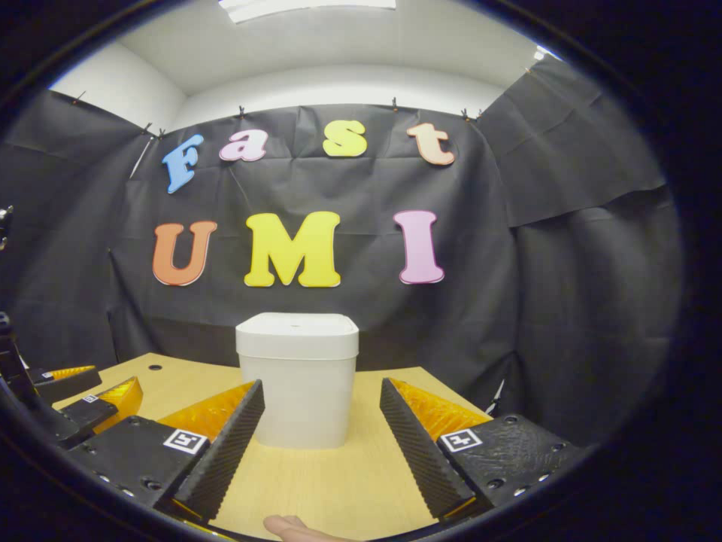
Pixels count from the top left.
1. in the picture how much farther away point [512, 256] is than the bin at [298, 380]
(in meters) Digits only.
0.505
2. Give me the direct distance from point [280, 108] to the bin at [298, 380]. (in meters) Digits only.
1.331
3. How far does point [280, 108] lie from the point of view of this shot? (in meters) Digits only.
0.919
4. distance camera point [213, 387]
(in meters) Digits only.
0.561
5. the depth at point [150, 245]? (in meters) Digits only.
0.745
6. Who's farther from the camera here, point [441, 417] or point [205, 133]?
point [205, 133]
7. What's the range from the camera to point [374, 237]? (in meters) Digits only.
0.872
